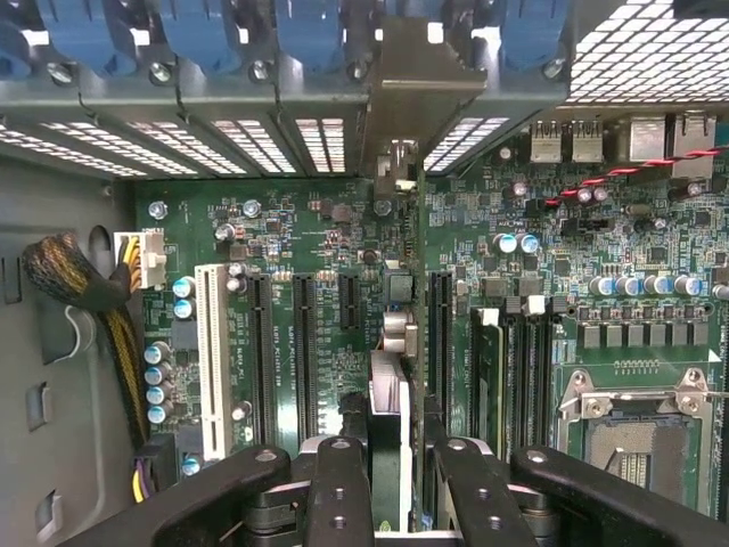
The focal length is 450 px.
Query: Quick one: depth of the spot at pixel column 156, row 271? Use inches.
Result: 7.5
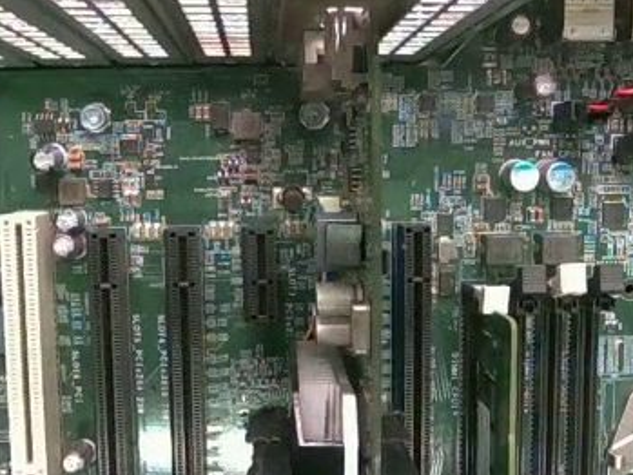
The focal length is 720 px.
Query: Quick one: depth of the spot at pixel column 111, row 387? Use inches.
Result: 7.6
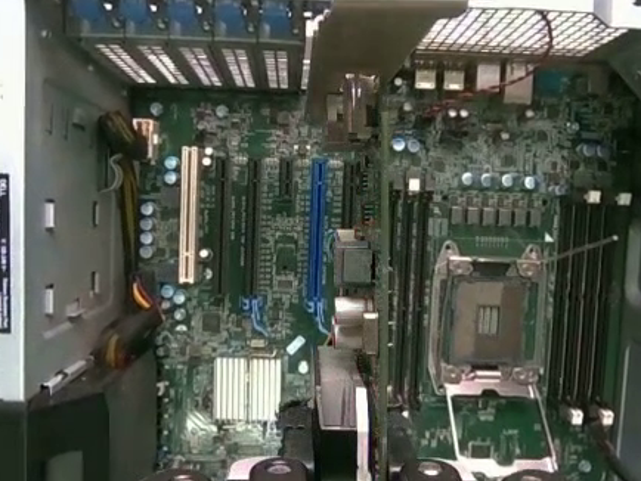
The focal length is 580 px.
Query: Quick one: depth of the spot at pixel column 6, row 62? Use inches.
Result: 8.9
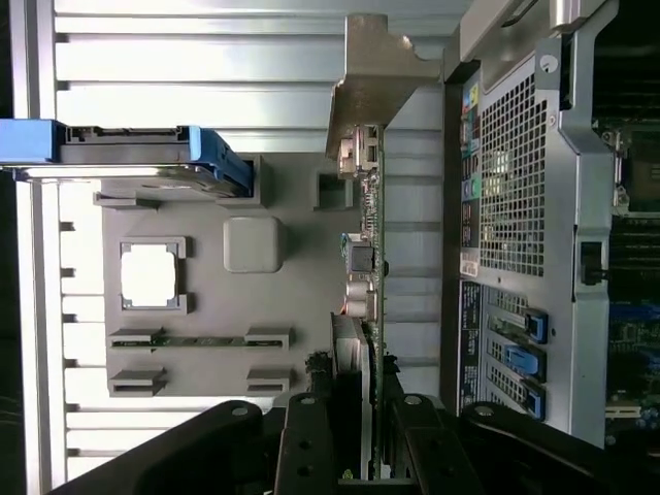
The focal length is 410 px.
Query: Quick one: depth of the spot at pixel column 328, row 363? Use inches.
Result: 5.6
